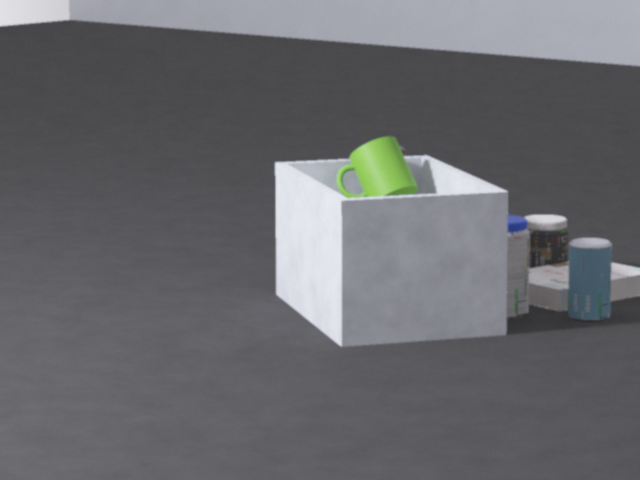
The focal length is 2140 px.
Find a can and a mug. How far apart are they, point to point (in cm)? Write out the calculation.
Can: at (589, 279), depth ≈ 330.4 cm
Mug: at (379, 170), depth ≈ 342.5 cm
Offset across the image ≈ 36.5 cm
Depth offset = 342.5 - 330.4 = 12.1 cm
Distance = sqrt(offset across the image^2 + depth offset^2) = sqrt(36.5^2 + 12.1^2) = 38.5 cm
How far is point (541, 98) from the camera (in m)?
6.097
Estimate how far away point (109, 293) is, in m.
3.541
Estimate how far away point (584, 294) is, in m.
3.310
